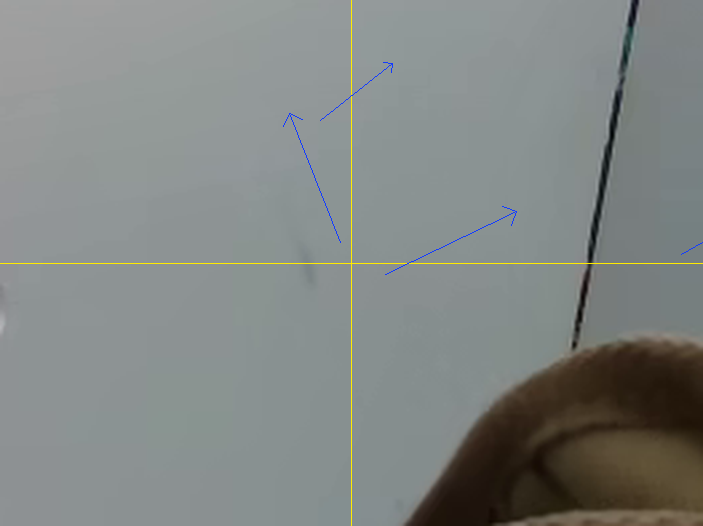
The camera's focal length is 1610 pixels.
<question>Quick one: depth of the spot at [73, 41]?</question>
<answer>32 inches.</answer>
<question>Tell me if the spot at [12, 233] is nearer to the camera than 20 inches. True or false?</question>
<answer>False.</answer>
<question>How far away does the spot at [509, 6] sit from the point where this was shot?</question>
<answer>36 inches.</answer>
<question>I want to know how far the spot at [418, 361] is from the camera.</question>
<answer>35 inches.</answer>
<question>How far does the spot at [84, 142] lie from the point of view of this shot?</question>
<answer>32 inches.</answer>
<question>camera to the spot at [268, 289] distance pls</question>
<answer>33 inches.</answer>
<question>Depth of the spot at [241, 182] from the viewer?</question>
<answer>33 inches.</answer>
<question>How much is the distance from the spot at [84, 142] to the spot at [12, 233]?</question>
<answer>2 inches.</answer>
